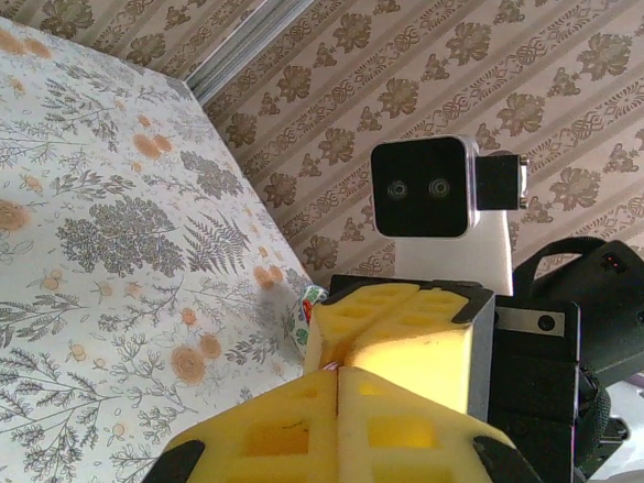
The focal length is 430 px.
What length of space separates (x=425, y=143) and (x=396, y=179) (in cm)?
1.9

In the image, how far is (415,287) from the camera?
15.7cm

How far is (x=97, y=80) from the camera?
567mm

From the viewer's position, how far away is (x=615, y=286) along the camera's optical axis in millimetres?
207

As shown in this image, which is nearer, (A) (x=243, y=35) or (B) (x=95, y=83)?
(B) (x=95, y=83)

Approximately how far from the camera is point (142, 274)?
0.440 meters

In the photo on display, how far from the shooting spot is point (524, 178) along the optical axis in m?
0.175

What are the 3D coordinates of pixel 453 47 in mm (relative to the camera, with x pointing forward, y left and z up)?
(672, -209, 310)

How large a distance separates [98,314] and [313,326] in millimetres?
315

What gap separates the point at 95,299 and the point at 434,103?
0.566 metres

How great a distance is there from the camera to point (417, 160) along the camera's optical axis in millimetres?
176

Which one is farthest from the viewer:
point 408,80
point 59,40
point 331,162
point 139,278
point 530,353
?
point 331,162

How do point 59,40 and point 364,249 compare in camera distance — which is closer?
point 59,40

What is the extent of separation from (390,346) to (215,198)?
22.37 inches

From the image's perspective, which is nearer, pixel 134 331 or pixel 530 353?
pixel 530 353

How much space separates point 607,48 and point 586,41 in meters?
0.030

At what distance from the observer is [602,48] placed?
599 millimetres

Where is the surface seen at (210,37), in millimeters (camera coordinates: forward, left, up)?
(748, 196, 359)

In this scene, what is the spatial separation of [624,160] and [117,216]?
678mm

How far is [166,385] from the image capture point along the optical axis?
388mm

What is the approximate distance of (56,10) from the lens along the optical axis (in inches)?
21.15

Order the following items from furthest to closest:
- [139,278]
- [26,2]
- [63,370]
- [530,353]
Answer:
[26,2] > [139,278] > [63,370] > [530,353]

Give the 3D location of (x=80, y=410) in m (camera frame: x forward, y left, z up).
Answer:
(0.316, 0.176, -0.124)
